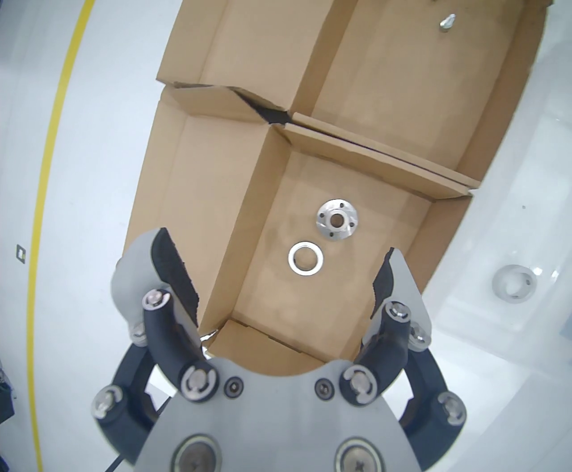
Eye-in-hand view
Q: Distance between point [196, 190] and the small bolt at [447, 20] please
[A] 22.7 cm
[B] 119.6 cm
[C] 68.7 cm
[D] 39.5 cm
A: D
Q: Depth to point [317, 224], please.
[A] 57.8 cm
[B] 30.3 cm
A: B
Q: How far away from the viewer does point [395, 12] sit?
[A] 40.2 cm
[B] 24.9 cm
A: B
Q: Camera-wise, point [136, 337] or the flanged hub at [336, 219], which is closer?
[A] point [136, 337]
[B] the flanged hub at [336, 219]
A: A
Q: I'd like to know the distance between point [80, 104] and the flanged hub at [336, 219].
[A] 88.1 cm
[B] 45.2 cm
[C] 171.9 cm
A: C
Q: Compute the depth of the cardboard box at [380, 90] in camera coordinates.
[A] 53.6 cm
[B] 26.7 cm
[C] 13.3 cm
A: B
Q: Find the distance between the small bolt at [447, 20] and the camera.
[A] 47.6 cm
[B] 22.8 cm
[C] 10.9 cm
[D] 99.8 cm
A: B
